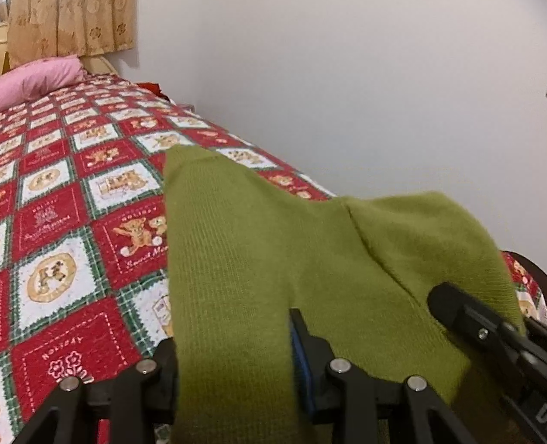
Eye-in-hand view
(1) Where along the depth axis is the spot at pixel (285, 411), counting from the camera? Reply in plain English.
Solution: About 6.5 centimeters from the camera.
(2) Find the quilt. Give the pixel, then the depth in cm.
Solution: (35, 232), 17.8 centimeters
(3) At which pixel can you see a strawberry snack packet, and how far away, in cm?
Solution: I can't find the strawberry snack packet in this picture.
(4) What depth does the camera see the spot at pixel (336, 289) at? Reply in plain English.
Solution: 13.9 centimeters, roughly.
(5) depth of the sweater @ (250, 266)
Reply in plain English.
Solution: Roughly 10.0 centimeters from the viewpoint.
(6) Give a pixel on a wall, and its distance along the optical axis in cm.
Solution: (335, 64), 100.8 centimeters
